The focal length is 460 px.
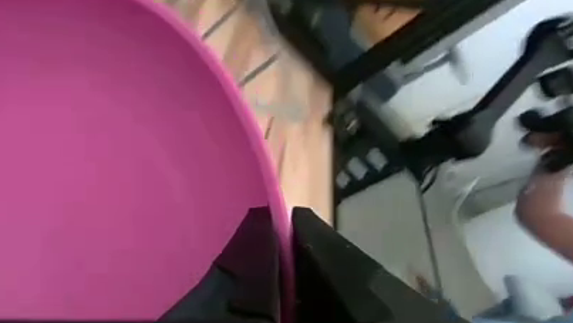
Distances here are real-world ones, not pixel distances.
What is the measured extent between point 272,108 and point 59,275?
0.550 m

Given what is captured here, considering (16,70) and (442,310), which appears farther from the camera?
(16,70)

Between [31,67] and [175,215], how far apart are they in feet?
0.219

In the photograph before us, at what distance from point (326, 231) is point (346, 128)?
81.7 cm

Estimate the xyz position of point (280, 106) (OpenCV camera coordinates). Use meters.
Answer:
(-0.011, -0.083, 0.692)

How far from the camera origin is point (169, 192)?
5.08 inches

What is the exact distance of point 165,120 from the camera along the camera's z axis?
12.9cm

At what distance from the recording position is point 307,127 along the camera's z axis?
0.734m

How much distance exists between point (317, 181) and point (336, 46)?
0.318m

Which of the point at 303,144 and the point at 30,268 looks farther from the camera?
the point at 303,144

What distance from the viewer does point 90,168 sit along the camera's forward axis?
13.3 centimetres

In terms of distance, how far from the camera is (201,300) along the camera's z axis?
6.3 centimetres

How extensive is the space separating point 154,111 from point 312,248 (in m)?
0.070

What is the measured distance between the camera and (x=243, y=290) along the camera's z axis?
0.066 meters

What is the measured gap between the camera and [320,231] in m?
0.091

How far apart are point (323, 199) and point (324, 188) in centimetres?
2.7

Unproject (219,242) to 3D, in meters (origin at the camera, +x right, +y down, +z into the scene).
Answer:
(-0.018, 0.022, 0.122)

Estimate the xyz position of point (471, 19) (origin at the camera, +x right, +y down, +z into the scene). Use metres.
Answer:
(0.284, -0.222, 0.751)

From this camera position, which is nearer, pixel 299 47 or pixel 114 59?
pixel 114 59

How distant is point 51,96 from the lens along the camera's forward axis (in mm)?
136

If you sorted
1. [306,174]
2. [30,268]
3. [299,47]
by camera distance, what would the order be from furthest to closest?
[299,47] > [306,174] > [30,268]

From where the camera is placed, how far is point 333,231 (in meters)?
0.092

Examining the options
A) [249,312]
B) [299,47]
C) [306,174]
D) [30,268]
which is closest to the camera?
[249,312]
